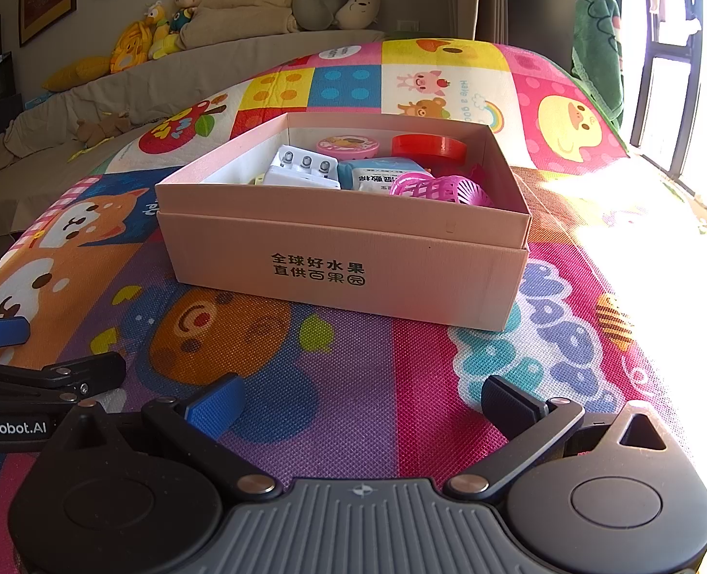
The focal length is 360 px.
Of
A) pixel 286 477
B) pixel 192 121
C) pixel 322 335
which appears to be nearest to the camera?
pixel 286 477

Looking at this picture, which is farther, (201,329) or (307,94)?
(307,94)

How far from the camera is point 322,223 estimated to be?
16.7 centimetres

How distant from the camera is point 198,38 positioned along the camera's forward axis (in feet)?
3.38

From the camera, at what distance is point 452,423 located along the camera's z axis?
0.14m

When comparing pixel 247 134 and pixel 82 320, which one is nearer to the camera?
pixel 82 320

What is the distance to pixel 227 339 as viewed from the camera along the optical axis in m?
0.18

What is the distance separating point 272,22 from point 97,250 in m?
1.16

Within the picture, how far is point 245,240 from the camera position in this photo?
0.18 meters

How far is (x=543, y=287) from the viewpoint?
211mm

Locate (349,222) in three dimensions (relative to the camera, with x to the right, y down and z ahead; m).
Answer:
(-0.002, -0.029, 0.164)

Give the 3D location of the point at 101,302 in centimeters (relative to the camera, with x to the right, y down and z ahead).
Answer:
(-17.5, 1.0, 20.5)

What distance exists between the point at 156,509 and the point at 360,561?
0.03 m

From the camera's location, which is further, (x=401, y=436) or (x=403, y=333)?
(x=403, y=333)

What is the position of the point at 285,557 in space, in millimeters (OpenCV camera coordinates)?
(-10, 38, 39)

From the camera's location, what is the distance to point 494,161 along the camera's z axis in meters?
0.24

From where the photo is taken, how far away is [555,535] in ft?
0.13

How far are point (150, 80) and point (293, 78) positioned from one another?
112.1 centimetres

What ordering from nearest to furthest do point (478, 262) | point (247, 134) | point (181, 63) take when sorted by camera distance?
point (478, 262) < point (247, 134) < point (181, 63)

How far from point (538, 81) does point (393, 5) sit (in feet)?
3.05

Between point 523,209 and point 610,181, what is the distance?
37.9cm

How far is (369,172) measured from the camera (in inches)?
9.23

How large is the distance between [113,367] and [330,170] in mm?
201
